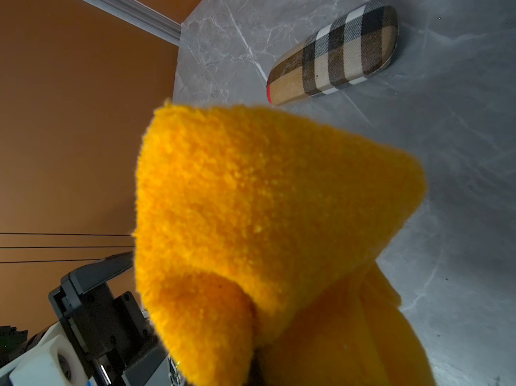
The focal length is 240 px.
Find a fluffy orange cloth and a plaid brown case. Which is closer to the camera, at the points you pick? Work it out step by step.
Fluffy orange cloth: pixel (220, 224), depth ≈ 5.8 cm
Plaid brown case: pixel (345, 54), depth ≈ 23.8 cm
Compare the depths: 5.8 < 23.8
Answer: fluffy orange cloth
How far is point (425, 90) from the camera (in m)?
0.211
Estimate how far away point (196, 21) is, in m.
0.645
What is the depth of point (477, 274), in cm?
17.6
